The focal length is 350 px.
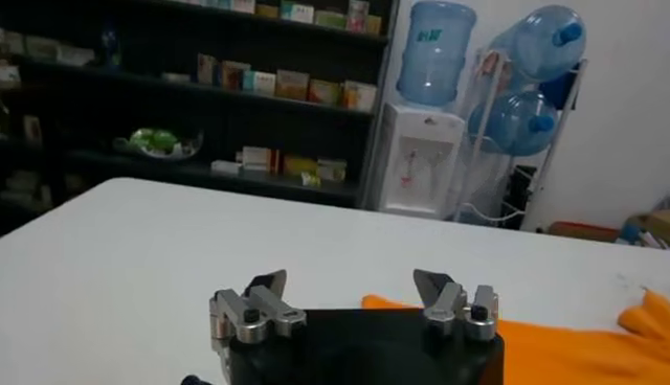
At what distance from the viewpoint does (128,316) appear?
1.052 ft

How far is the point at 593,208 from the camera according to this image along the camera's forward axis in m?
1.98

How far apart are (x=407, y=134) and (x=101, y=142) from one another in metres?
1.42

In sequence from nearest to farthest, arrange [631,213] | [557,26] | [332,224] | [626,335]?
1. [626,335]
2. [332,224]
3. [557,26]
4. [631,213]

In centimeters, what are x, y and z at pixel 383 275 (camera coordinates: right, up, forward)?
(6.2, -9.9, 44.4)

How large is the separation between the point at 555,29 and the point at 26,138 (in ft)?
7.70

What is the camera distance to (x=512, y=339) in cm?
36.2

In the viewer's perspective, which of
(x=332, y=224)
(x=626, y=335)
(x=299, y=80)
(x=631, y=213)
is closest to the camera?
(x=626, y=335)

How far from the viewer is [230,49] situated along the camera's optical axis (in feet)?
5.41

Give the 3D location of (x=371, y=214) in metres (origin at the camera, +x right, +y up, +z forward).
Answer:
(0.063, -0.030, 0.608)

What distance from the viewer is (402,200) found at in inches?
61.25

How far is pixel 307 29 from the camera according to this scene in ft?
4.82

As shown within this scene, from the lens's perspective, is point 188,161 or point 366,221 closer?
point 366,221

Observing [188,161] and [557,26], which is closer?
[557,26]

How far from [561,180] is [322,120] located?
4.484 ft

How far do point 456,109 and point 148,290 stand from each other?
5.596 feet

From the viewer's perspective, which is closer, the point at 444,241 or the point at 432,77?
the point at 444,241

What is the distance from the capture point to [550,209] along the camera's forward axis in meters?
1.98

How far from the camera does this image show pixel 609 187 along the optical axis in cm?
193.1

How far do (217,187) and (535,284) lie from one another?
1464 mm

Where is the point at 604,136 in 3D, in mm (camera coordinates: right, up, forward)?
(1437, 328, 1825)

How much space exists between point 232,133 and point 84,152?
66.6 cm

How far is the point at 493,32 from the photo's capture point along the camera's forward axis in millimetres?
1641
